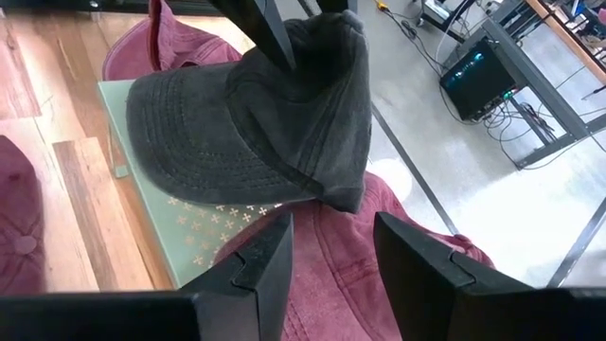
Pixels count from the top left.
Is the hat @ column 249, row 133 in the direction the gripper goes when it moves right in the camera image?
A: yes B: no
B: no
If an outpainting tool extended the scene outward past the maroon cap @ column 22, row 254, away from the hat @ column 249, row 133, which border would grow, right or left?
A: right B: left
B: left
In top-left-origin pixel coordinates, is the y of the hat @ column 249, row 133 minus the y of the maroon cap @ column 22, row 254 negative or positive?
A: negative B: positive
A: negative
If the camera turned toward the maroon cap @ column 22, row 254 and badly overshot, from which edge of the view would the maroon cap @ column 22, row 254 leave, right or left?
A: right B: left
A: right
With image rows numbered from the top starting at zero, is the row number of the maroon cap @ column 22, row 254 smaller than that of the hat @ column 249, row 133?
A: yes B: no
B: no
